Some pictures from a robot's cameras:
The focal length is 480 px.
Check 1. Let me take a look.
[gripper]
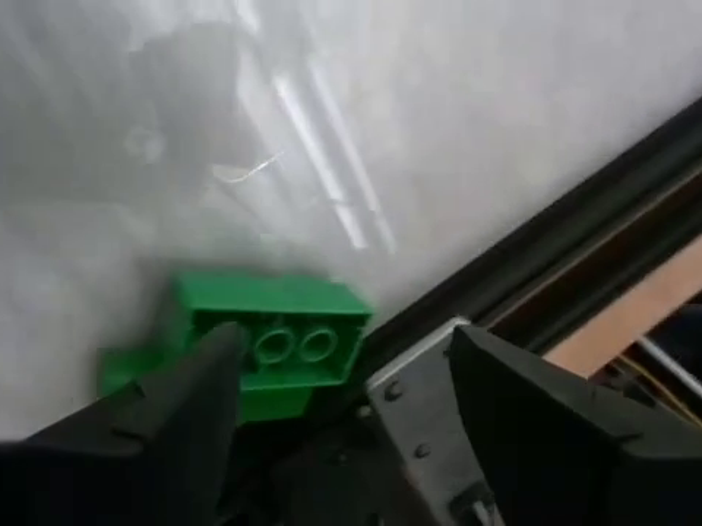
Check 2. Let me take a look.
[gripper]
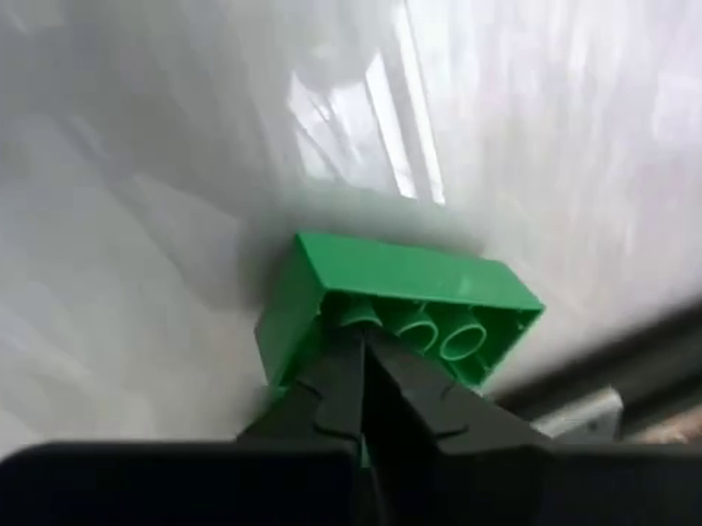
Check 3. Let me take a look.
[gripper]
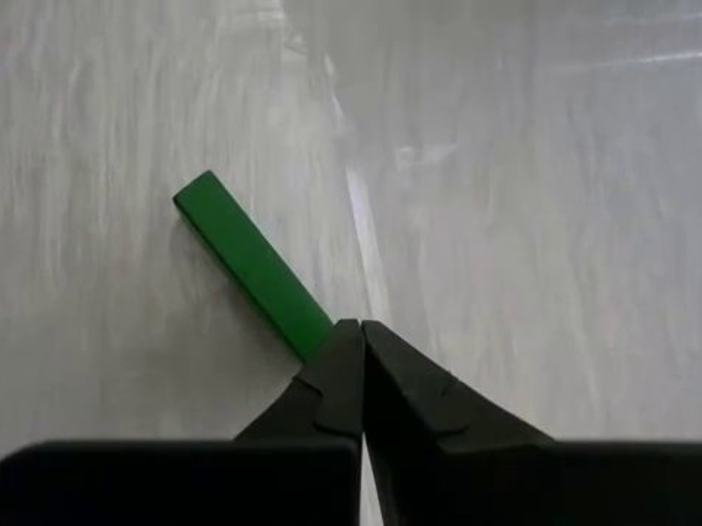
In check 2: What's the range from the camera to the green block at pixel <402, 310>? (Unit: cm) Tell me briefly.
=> 10.9 cm from the camera.
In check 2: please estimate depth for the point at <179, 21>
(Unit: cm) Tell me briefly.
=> 7.4 cm from the camera.
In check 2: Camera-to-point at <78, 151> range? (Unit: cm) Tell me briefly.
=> I'd estimate 8.0 cm.
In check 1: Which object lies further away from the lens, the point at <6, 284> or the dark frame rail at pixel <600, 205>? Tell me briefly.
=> The dark frame rail at pixel <600, 205>, by depth.
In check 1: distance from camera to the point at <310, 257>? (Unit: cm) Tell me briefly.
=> 16.8 cm.
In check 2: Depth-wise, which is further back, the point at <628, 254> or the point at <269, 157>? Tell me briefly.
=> The point at <628, 254>.
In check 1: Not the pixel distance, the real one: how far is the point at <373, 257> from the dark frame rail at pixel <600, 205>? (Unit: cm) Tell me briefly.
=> The distance is about 11.6 cm.
